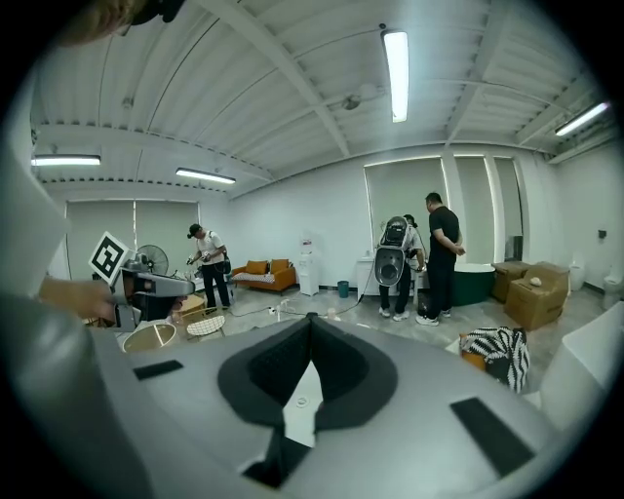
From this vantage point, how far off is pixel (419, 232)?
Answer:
About 2.32m
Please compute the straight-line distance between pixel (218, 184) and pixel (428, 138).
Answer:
About 4.77m
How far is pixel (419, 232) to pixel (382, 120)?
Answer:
About 1.97m
